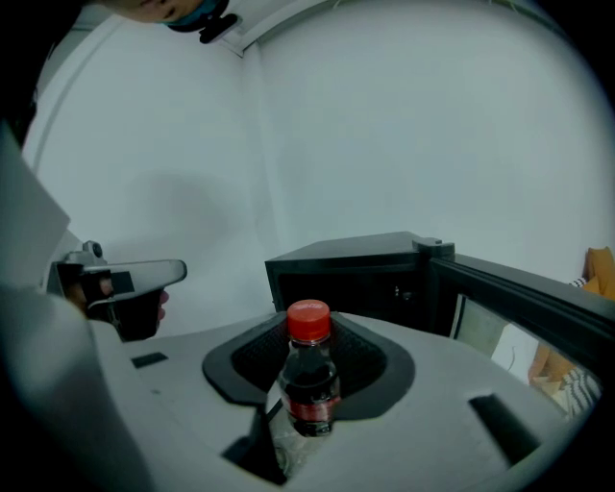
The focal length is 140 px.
**At which pixel can you see the red cap, and how far away, in metres?**
<309, 320>, 0.086 m

**Range to the spot at <261, 313> in metres?**
Estimated at 0.688 m.

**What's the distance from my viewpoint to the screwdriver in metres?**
I can't see the screwdriver here.

